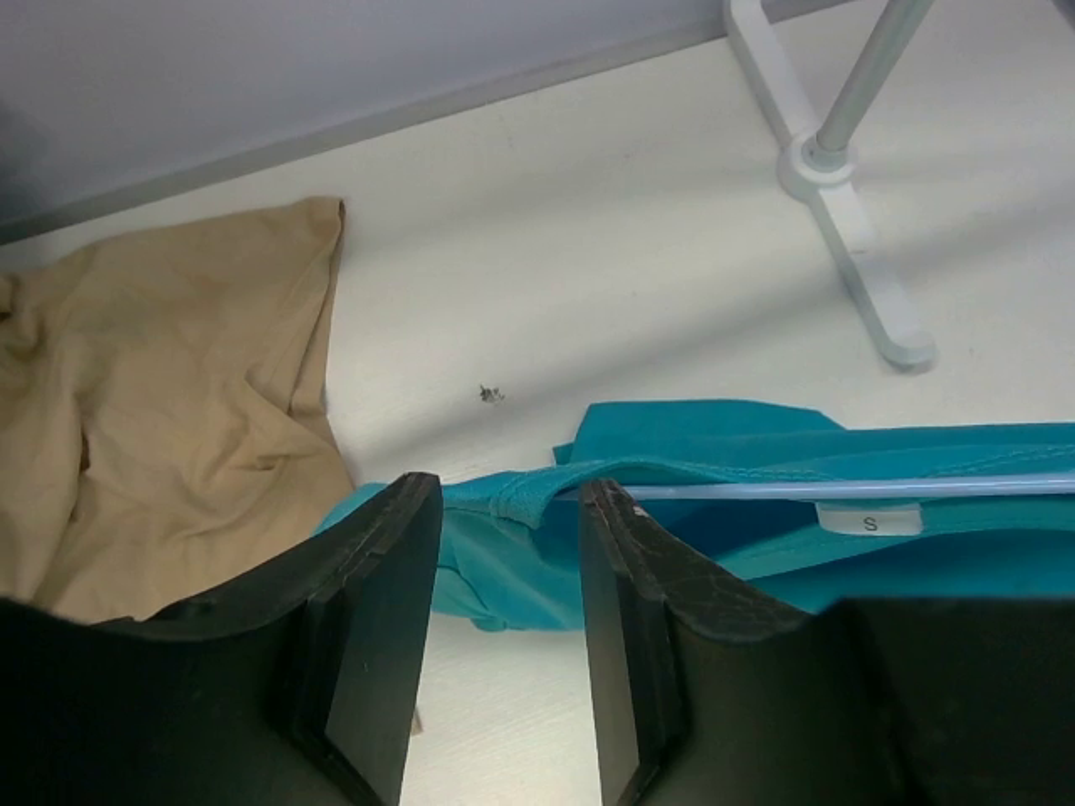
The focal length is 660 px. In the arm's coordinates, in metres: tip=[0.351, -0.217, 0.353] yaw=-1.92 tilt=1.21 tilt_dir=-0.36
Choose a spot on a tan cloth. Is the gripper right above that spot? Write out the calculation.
Tan cloth: at (170, 457)
Going straight down, the gripper lands at: (515, 586)
Offset right in the image ≈ -0.256 m
Offset up in the image ≈ 0.089 m
Image right, in the arm's axes = (cos(yaw), sin(yaw)) = (cos(-1.92), sin(-1.92)) = (-0.342, -0.940)
Image up, in the arm's axes = (-sin(yaw), cos(yaw)) = (0.940, -0.342)
Move = offset right × image right + offset up × image up = -0.256 × (-0.342, -0.940) + 0.089 × (0.940, -0.342) = (0.171, 0.210) m
Target = tip + move = (0.351, -0.217) + (0.171, 0.210) = (0.522, -0.007) m
Distance to move = √(0.171² + 0.210²) = 0.271 m
Lined up (within 0.02 m)? 0.271 ≥ 0.02, so no
